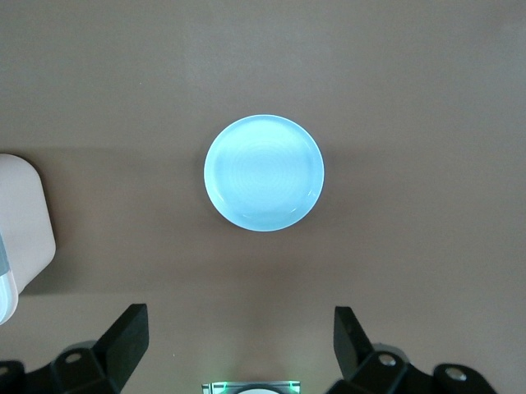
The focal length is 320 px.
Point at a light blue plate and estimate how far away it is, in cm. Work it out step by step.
Location: (264, 163)
Edge pixels: (204, 173), (323, 173)
Apparent span = 323 - 204 = 119 px
Actual span ≈ 18.4 cm
Depth = focal length * actual span / apparent span = 320 * 18.4 / 119 = 49.5 cm
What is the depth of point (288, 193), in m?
0.51
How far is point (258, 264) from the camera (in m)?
0.56
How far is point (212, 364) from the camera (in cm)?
62.1
